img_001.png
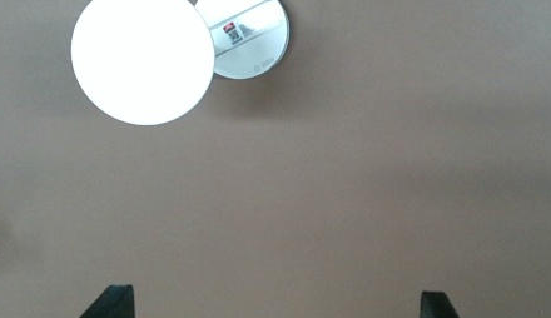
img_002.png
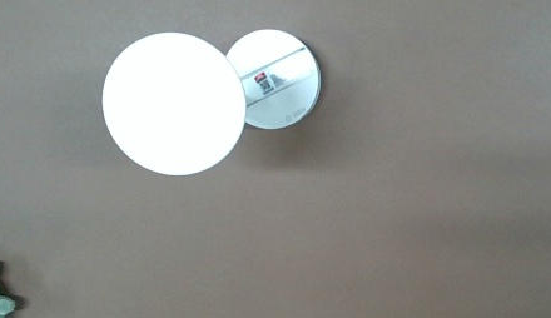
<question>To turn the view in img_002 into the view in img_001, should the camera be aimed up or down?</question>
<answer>Down</answer>
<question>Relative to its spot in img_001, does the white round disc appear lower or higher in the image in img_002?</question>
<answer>Lower</answer>
